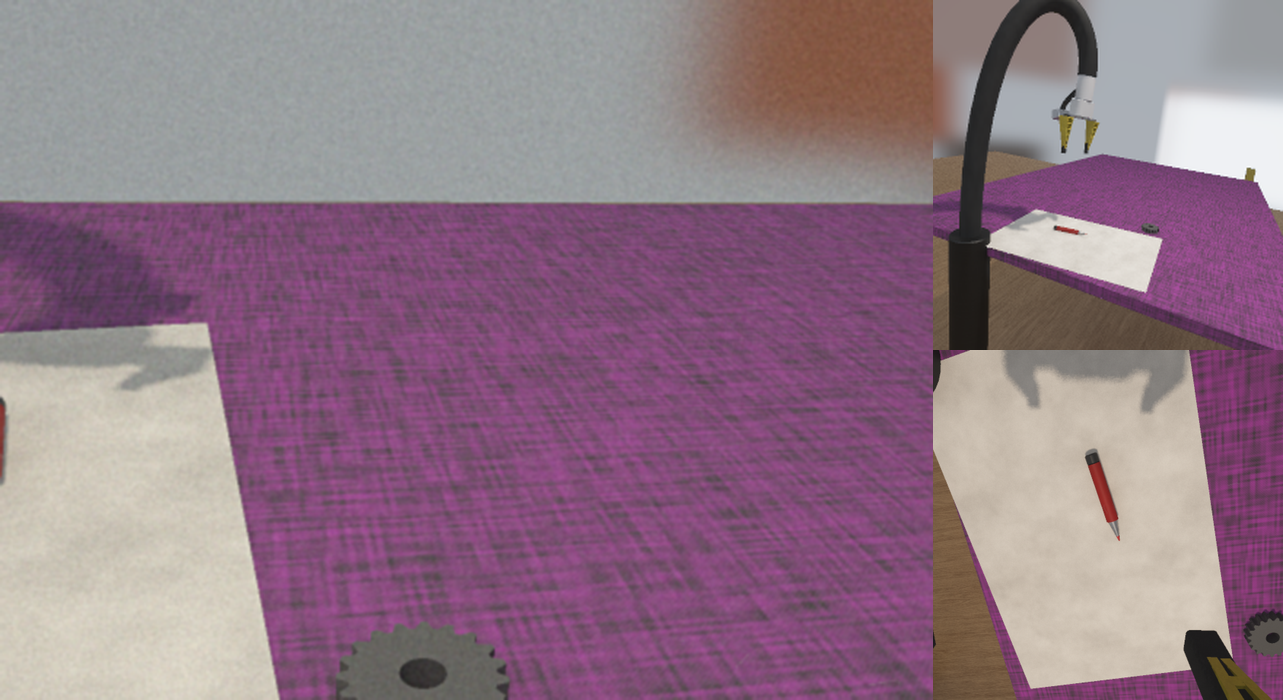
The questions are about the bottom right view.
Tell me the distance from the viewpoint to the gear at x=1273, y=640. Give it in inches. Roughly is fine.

The camera is 13 inches from the gear at x=1273, y=640.

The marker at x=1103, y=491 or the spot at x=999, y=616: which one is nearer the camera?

The marker at x=1103, y=491 is closest.

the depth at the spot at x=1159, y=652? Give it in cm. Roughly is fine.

36 centimetres, roughly.

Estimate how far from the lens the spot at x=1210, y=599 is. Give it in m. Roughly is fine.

Around 0.33 metres.

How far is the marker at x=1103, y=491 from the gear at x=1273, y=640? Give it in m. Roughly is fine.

~0.26 metres

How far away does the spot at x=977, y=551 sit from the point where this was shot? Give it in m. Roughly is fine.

Roughly 0.33 metres from the viewpoint.

